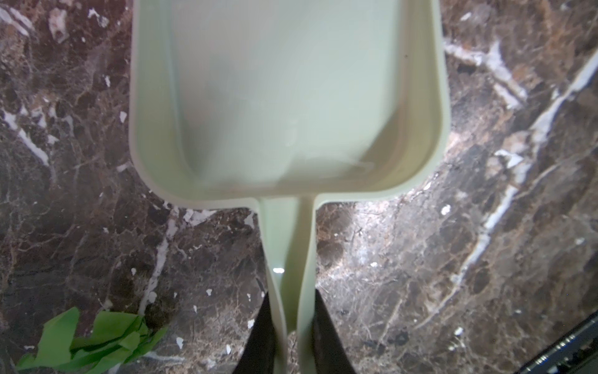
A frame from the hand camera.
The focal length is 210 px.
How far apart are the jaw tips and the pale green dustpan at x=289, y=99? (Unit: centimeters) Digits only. 9.1
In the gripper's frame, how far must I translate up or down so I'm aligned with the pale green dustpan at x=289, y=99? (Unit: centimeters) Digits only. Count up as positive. 7.4
